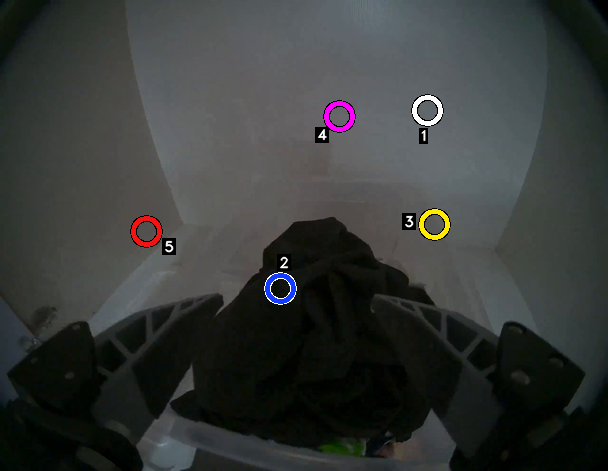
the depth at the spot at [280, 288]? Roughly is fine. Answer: 23cm.
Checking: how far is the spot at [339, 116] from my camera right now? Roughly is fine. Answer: 48cm.
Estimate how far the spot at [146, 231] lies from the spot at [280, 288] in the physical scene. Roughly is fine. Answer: 56cm.
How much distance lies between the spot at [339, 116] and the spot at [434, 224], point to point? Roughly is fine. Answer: 36cm.
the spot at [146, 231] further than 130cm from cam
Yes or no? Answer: No.
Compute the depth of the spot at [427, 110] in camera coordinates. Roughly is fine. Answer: 43cm.
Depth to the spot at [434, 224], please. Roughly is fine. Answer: 58cm.
